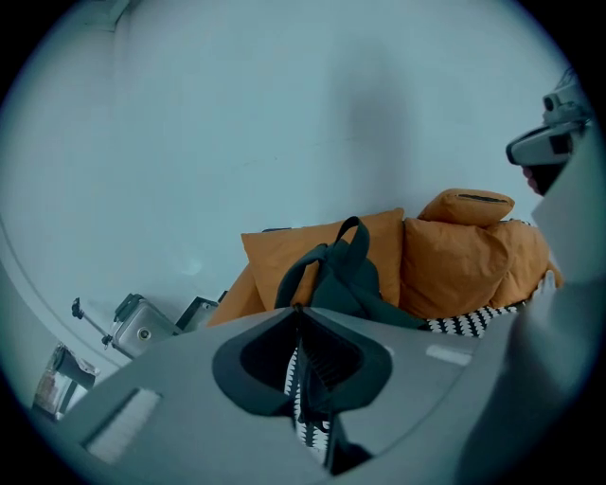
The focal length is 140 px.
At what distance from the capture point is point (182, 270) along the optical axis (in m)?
0.953

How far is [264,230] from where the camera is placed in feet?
2.085

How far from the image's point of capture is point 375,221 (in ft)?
1.249

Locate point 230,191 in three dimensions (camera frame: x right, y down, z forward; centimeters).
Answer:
(-31.0, -21.2, 56.1)

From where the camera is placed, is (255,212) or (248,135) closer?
(248,135)

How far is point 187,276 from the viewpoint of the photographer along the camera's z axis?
3.227 feet

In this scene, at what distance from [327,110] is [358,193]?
29.2cm

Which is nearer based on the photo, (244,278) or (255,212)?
(244,278)

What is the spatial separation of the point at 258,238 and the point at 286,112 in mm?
438

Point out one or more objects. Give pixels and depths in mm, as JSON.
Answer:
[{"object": "cushion", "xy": [265, 261], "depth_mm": 458}]

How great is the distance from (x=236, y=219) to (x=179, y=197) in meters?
0.390

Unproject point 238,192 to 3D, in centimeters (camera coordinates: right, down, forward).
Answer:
(-27.2, -20.3, 55.8)

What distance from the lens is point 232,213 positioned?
24.46 inches

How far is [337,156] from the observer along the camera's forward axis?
419 millimetres

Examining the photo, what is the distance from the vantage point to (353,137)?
0.376 metres

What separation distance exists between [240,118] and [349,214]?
537 mm

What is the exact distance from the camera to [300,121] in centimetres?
37.7

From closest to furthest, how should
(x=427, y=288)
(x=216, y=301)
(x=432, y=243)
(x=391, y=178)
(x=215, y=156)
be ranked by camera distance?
(x=432, y=243), (x=427, y=288), (x=391, y=178), (x=215, y=156), (x=216, y=301)
